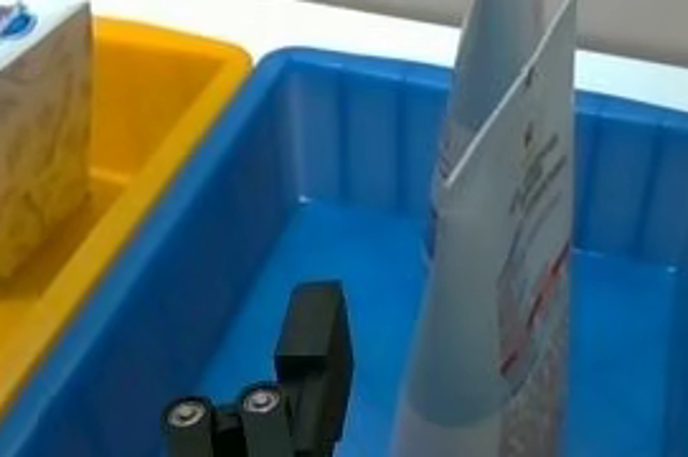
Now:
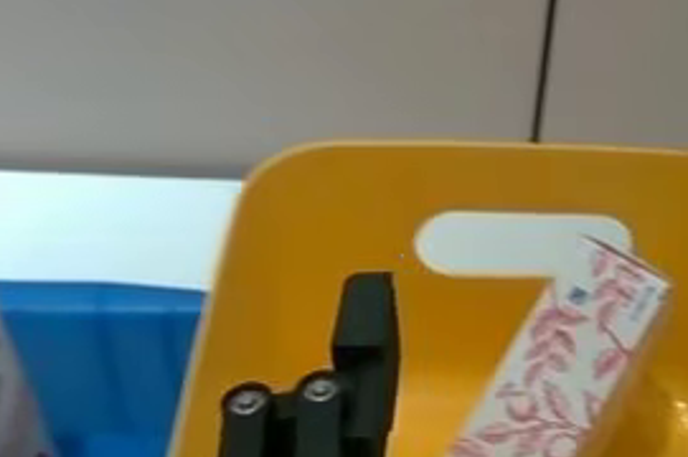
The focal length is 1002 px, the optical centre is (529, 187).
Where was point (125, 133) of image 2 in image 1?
[550, 3]
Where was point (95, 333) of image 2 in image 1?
[586, 141]
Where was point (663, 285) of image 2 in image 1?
out of view
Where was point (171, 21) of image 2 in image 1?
out of view
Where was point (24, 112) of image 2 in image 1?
out of view
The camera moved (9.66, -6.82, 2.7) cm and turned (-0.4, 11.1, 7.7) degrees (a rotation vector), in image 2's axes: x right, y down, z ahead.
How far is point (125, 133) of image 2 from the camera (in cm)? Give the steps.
Match in image 1: (550, 3)
Lens distortion: small
With the camera's turn undone = (550, 3) rotated by (0.4, -11.1, -7.7) degrees = (329, 5)
Parallax in x = 329 - 125 = 204 px
Pixels from centre = 329 - 529 = -200 px
Depth = (focal length * move right - pixels from centre * move ahead) / parallax = (1002 * 9.66 - (-200) * 2.7) / 204 = (9679.32 - (-540)) / 204 = 10219.32 / 204 = 50.1 cm
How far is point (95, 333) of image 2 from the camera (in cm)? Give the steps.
Match in image 1: (586, 141)
Lens distortion: small
With the camera's turn undone = (586, 141) rotated by (0.4, -11.1, -7.7) degrees = (384, 139)
Parallax in x = 384 - 95 = 289 px
Pixels from centre = 384 - 529 = -145 px
Depth = (focal length * move right - pixels from centre * move ahead) / parallax = (1002 * 9.66 - (-145) * 2.7) / 289 = (9679.32 - (-391.5)) / 289 = 10070.82 / 289 = 34.8 cm
